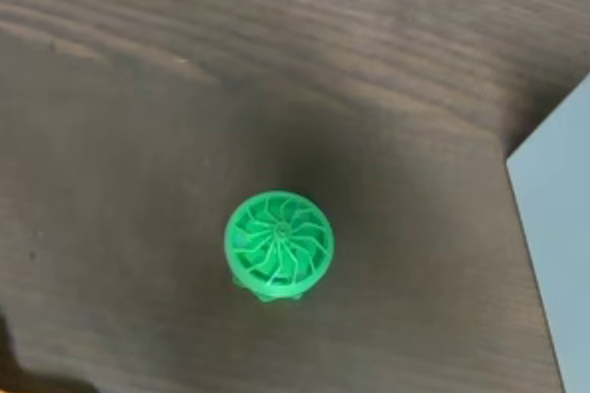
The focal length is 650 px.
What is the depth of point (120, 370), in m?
0.300
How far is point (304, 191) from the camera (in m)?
0.344
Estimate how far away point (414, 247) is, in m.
0.348
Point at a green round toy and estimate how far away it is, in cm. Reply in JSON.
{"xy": [279, 239], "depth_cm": 30.0}
